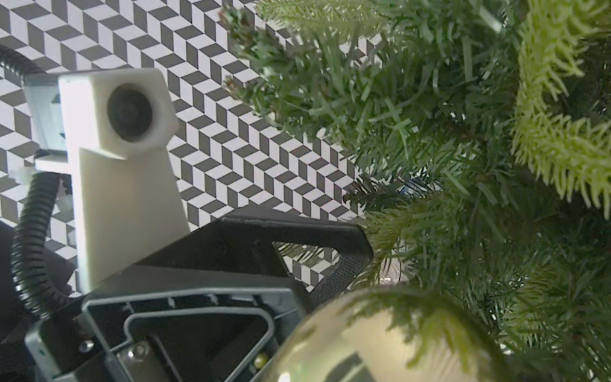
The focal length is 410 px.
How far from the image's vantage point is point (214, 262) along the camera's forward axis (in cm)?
18.6

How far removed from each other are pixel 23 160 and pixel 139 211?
53.2 centimetres

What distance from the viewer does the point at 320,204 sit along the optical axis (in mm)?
781

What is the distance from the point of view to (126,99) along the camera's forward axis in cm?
16.8

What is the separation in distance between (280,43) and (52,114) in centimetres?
10.3

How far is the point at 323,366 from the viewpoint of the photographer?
7.5 centimetres

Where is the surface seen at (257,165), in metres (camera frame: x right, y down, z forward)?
(-0.079, -0.044, 0.724)

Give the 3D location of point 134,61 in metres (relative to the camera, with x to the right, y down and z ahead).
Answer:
(-0.253, -0.184, 0.634)

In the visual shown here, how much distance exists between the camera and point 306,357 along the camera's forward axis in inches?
3.07

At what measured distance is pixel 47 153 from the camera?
6.84 inches

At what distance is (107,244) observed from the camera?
173mm

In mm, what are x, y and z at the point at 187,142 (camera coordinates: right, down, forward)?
(-185, -76, 678)

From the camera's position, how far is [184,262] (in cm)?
18.0

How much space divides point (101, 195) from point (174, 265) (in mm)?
38

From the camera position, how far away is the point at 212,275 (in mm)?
141
